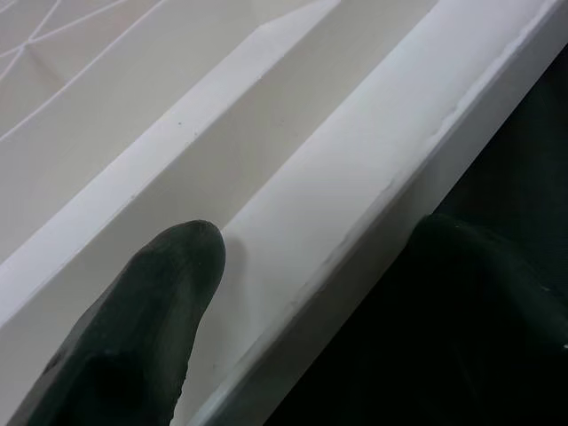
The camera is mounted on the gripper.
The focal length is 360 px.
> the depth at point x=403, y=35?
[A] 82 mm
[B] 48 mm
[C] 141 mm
C
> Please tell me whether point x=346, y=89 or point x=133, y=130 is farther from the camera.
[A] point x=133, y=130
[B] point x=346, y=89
A
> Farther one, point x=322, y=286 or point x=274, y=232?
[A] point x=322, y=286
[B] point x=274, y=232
B
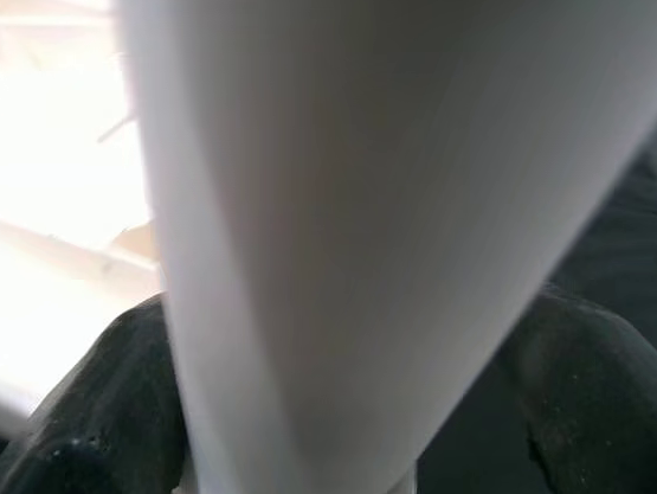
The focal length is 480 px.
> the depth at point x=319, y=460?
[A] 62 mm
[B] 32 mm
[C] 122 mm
A
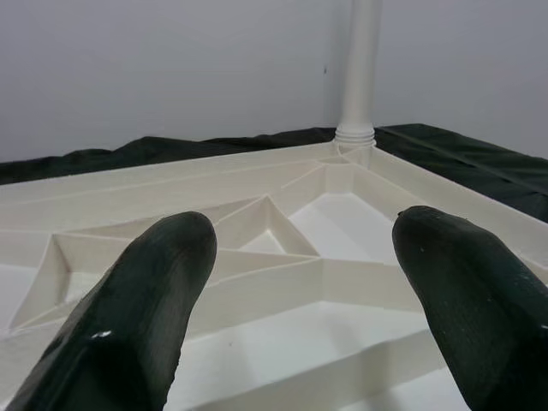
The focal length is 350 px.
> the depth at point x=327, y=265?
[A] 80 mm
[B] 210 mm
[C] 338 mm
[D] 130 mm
B
